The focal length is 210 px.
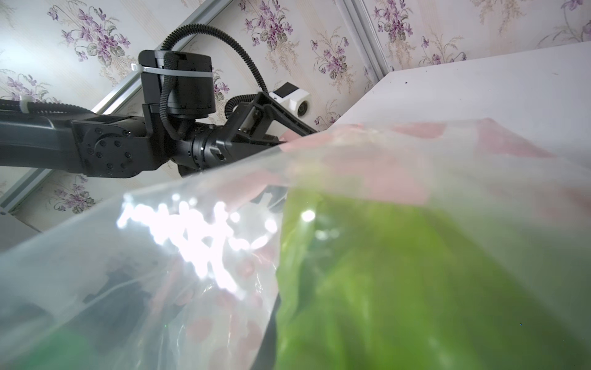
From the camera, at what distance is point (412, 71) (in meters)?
0.502

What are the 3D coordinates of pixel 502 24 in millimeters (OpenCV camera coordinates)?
(343, -248, 346)

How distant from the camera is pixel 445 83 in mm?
385

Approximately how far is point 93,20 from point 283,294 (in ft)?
2.268

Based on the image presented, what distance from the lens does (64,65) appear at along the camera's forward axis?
477mm

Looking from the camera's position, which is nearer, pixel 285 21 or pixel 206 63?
pixel 206 63

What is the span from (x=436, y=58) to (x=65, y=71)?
86.0cm

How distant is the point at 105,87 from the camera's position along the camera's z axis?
1.662 feet

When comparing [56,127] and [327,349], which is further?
[56,127]

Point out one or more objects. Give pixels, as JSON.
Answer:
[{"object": "green leaves", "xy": [416, 272]}]

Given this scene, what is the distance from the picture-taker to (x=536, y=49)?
0.327 meters

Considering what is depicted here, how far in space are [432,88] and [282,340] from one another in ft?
1.570

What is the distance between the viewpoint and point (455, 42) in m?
0.424

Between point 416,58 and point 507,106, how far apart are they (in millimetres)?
329

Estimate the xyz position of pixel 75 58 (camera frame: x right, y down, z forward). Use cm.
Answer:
(-51.2, -27.0, 47.7)

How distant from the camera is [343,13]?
22.77 inches

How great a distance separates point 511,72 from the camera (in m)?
0.302
